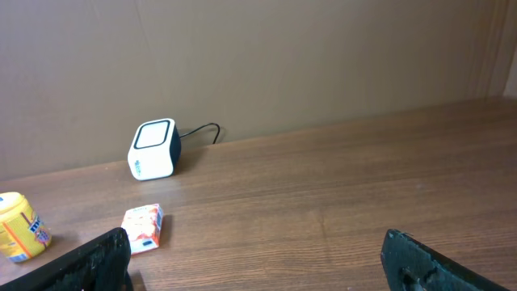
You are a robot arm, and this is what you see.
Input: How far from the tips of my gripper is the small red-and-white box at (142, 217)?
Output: 13.3 inches
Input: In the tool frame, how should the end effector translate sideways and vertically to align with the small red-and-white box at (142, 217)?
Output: left 6.6 inches / down 7.2 inches
